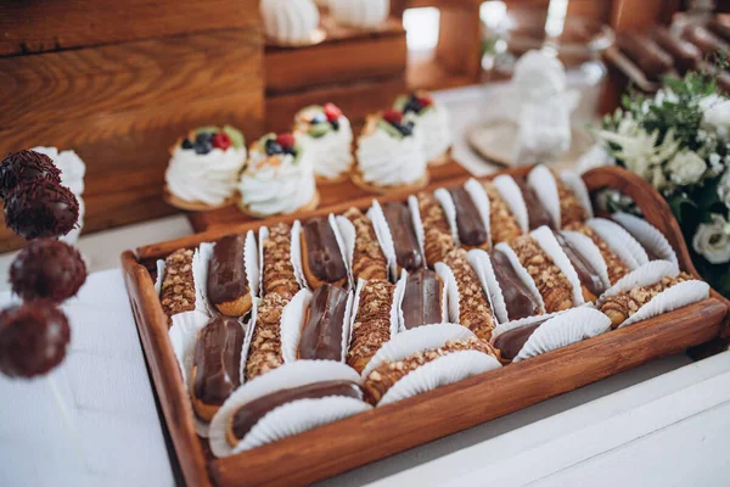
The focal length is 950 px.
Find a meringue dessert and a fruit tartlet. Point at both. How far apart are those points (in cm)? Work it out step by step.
Meringue dessert: at (278, 178), depth: about 92.5 cm
Fruit tartlet: at (205, 168), depth: about 94.0 cm
Difference across the image: about 7.5 cm
Depth difference = 94.0 - 92.5 = 1.5 cm
Distance = sqrt(difference across the image^2 + depth difference^2) = sqrt(7.5^2 + 1.5^2) = 7.6 cm
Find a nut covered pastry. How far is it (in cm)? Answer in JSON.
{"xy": [370, 323], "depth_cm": 75.5}
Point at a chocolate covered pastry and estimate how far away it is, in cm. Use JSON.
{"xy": [282, 398], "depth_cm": 67.3}
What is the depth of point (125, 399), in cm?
72.1
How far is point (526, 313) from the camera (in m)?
0.769
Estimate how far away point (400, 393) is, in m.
0.689
